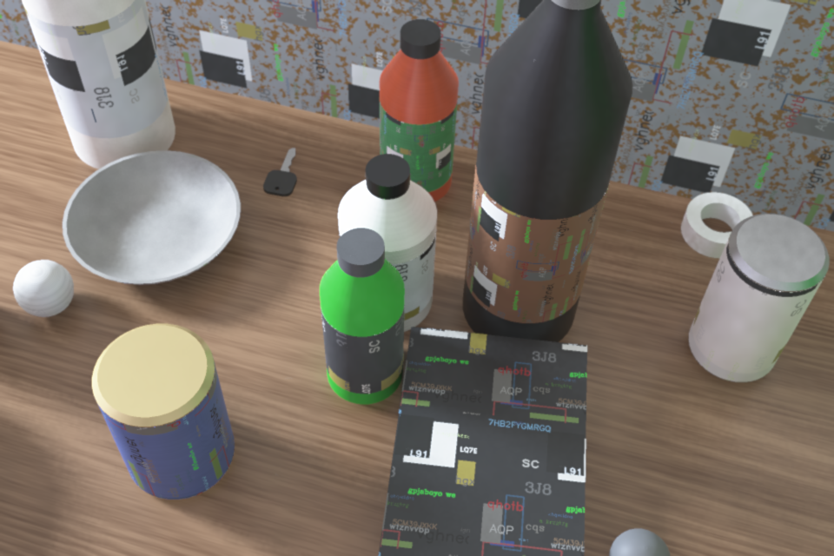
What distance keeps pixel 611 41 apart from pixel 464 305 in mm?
267

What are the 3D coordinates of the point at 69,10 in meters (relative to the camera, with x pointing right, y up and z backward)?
(-0.251, 0.193, -0.728)

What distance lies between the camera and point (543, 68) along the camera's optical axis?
563 mm

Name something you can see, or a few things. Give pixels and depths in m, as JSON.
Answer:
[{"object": "key", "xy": [281, 178], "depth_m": 0.857}]

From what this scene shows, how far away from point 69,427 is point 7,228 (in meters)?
0.201

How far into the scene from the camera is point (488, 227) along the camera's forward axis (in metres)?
0.668

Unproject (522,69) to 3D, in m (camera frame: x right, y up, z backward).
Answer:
(0.060, 0.118, -0.571)

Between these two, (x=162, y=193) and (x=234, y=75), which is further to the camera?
(x=234, y=75)

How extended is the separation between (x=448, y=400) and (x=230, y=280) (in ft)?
0.694

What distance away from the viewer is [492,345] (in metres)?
0.728

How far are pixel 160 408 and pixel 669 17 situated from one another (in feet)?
2.049

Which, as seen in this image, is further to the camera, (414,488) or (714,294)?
(714,294)

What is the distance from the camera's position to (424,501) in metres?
0.654

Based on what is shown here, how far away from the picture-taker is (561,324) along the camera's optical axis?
2.449 ft

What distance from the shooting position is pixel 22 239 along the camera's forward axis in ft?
2.675

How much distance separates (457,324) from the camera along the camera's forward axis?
77.5cm

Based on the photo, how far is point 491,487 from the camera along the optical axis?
0.661 meters
